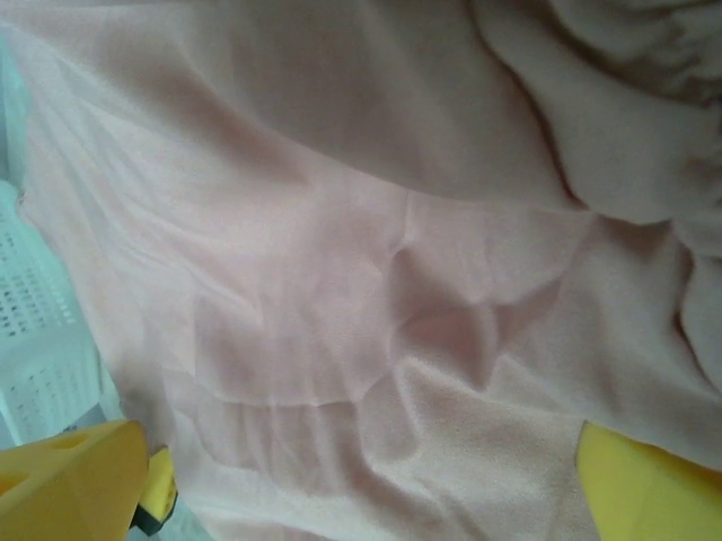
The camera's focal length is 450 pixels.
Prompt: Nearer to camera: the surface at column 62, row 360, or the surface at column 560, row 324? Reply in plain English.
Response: The surface at column 560, row 324 is nearer.

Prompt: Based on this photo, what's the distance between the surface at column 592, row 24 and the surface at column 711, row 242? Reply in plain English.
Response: Estimated: 4 centimetres.

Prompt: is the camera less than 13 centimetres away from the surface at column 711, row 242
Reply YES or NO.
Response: YES

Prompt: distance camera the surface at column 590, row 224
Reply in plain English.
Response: About 8 centimetres from the camera.

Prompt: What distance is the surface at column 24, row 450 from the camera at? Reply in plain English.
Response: Somewhere near 8 centimetres.

